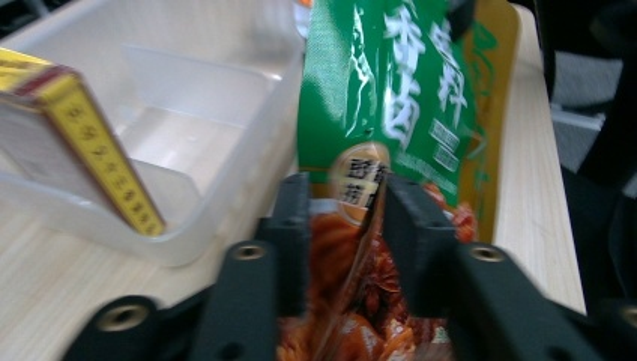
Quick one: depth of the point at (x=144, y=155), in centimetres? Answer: The camera is 27 centimeters from the point at (x=144, y=155).
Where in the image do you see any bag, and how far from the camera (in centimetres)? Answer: (x=391, y=97), 13 centimeters
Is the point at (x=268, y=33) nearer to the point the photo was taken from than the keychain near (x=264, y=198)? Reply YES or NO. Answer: I don't see any keychain in this image.
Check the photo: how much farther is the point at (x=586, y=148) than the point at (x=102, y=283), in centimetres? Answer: The point at (x=586, y=148) is 95 centimeters farther back.
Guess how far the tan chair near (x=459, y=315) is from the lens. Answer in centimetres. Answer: There isn't a tan chair in this view.
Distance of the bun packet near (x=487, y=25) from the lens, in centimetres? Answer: The camera can't see the bun packet from here.
